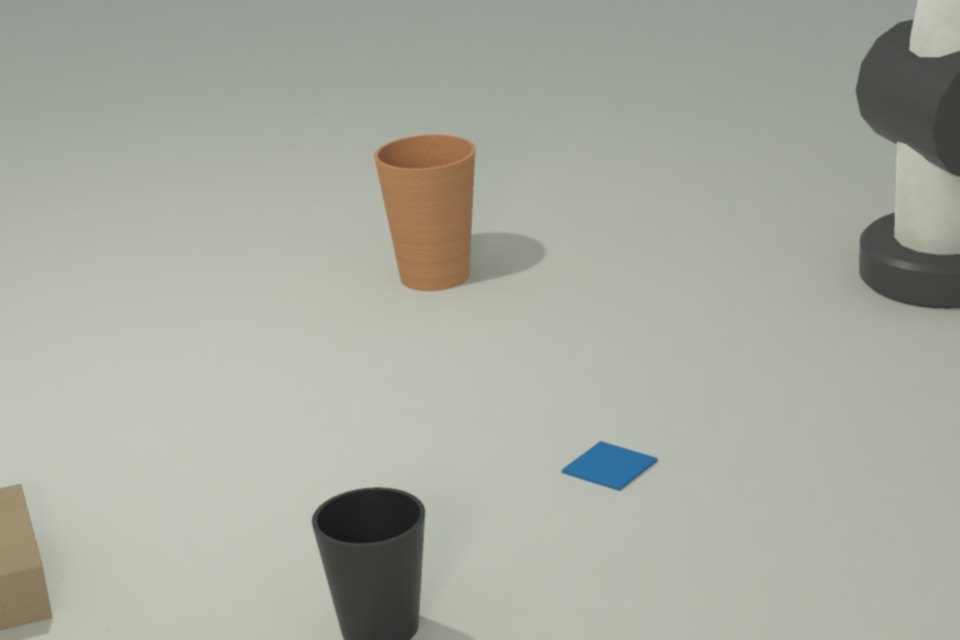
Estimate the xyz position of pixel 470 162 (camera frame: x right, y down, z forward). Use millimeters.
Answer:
(-8, -125, 1530)

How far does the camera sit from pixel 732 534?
47.23 inches

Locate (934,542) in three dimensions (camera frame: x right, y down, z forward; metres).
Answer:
(0.277, 0.135, 1.176)

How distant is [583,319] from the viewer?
1498 millimetres

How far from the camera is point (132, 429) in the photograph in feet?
4.526

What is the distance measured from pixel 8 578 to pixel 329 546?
0.207 m

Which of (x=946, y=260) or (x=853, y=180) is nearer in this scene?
(x=946, y=260)

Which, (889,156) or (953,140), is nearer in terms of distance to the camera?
(953,140)

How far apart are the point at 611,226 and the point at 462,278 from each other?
0.164 m

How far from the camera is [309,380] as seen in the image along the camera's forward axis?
4.699ft

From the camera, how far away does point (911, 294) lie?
1.474 m

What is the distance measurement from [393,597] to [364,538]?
0.176 ft

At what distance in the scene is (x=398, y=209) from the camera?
5.034 ft

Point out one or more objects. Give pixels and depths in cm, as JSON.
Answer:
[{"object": "cup", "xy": [375, 570], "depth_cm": 108.0}]

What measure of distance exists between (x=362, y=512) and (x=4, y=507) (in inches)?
9.63

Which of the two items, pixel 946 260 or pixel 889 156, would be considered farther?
pixel 889 156

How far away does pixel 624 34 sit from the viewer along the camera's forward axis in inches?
85.50

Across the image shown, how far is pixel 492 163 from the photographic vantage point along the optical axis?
1824 millimetres
